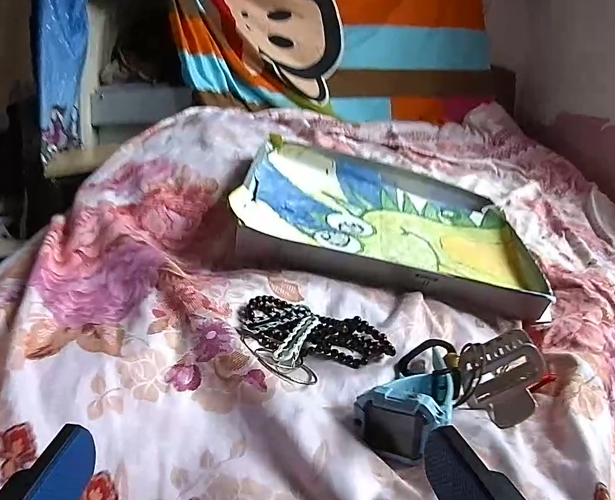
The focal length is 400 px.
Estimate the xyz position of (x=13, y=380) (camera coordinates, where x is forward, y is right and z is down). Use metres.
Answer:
(0.169, -0.165, 0.068)

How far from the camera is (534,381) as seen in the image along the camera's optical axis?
0.23 metres

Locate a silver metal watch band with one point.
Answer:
(501, 377)

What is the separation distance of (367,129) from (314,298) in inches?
50.38

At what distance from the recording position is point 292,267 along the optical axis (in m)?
0.36

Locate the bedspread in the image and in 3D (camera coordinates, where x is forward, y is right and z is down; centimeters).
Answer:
(202, 480), at (17.1, -5.2, 11.5)

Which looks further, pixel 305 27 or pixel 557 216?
pixel 305 27

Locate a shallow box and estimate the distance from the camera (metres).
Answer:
(388, 269), 0.360 metres

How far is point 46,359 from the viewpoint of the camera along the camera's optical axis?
19.8cm

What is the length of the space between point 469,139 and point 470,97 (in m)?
0.31

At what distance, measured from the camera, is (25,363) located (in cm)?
18.5

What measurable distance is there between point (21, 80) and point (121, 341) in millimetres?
972

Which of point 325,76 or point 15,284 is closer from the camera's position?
point 15,284

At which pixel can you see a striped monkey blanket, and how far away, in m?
(330, 8), 1.507 m

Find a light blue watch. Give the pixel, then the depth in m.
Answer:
[402, 414], 0.195 m

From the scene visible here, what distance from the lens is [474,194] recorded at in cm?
57.3

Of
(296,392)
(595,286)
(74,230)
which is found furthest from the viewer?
(595,286)

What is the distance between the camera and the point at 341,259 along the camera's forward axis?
1.167 ft

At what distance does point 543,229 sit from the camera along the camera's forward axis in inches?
27.24

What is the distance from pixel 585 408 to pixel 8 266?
54.5cm

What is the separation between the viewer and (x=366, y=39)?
1587 millimetres

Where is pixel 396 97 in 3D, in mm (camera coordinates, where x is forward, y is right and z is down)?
(1692, 412, -703)
